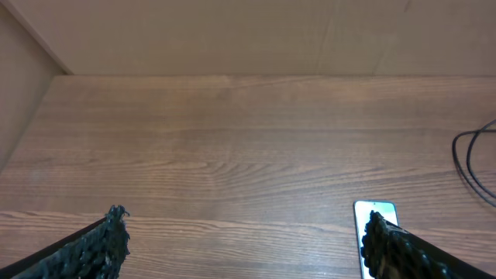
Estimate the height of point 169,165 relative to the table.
0 millimeters
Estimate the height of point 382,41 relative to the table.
104 millimeters
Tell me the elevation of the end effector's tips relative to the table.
405 millimeters
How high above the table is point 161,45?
96 millimeters
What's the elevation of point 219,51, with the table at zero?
77 millimeters
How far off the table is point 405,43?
99 millimeters
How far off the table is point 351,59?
53 millimeters
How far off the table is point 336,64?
34 millimeters
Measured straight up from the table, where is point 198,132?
0 millimeters
